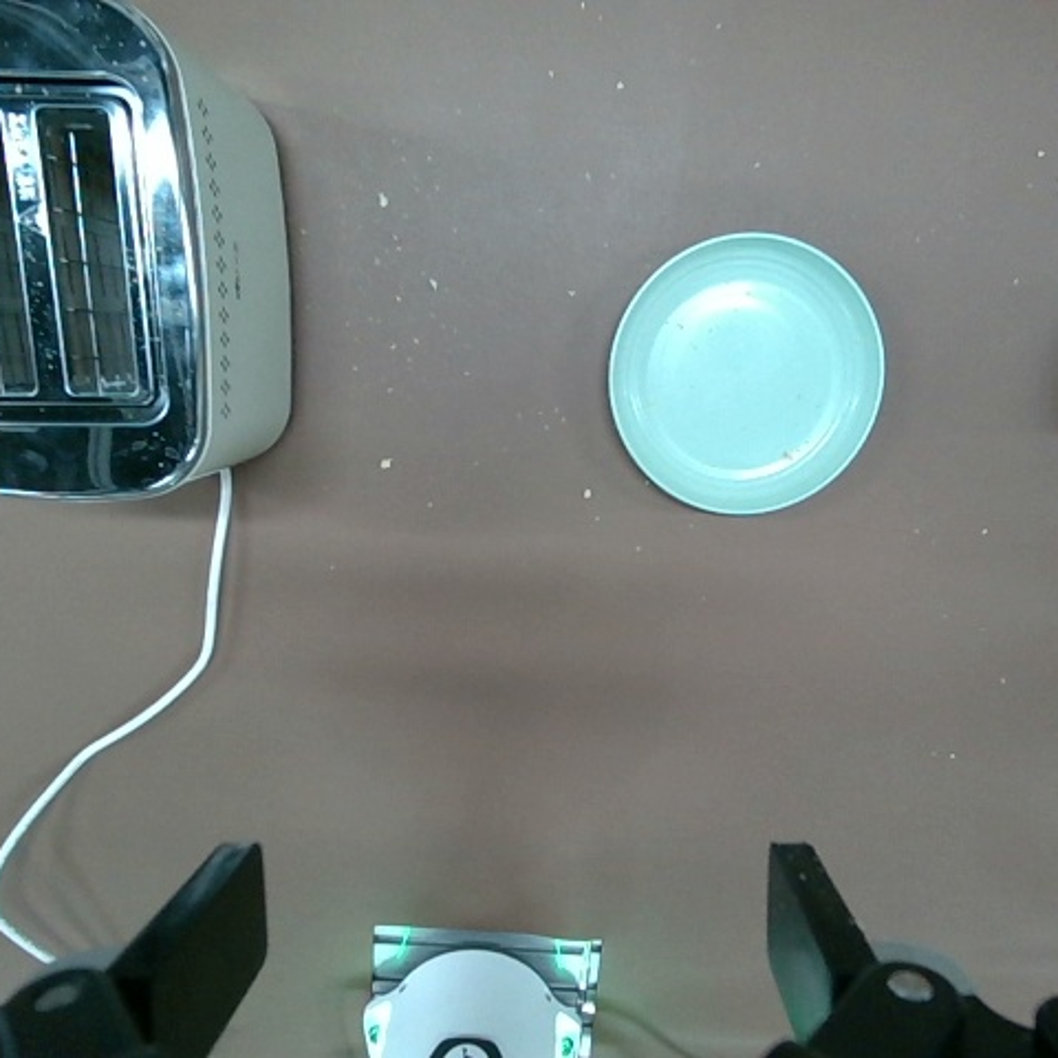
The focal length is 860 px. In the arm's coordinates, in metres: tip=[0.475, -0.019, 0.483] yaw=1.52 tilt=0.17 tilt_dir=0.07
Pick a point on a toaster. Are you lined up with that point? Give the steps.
Toaster: pixel (78, 192)
Spot straight below the gripper: (546, 458)
Error right in the picture ~ -0.236 m
Error up in the picture ~ 0.169 m
Picture right, in the arm's axes = (cos(yaw), sin(yaw)) = (cos(1.52), sin(1.52)) = (0.051, 0.999)
Picture up, in the arm's axes = (-sin(yaw), cos(yaw)) = (-0.999, 0.051)
Move = error right * picture right + error up * picture up = -0.236 * (0.051, 0.999) + 0.169 * (-0.999, 0.051) = (-0.181, -0.227) m
Goal = tip + move = (0.475, -0.019) + (-0.181, -0.227) = (0.294, -0.246) m
Distance to move = sqrt((-0.181)**2 + (-0.227)**2) = 0.290 m
Lined up (within 0.02 m)? 0.290 >= 0.02, so no
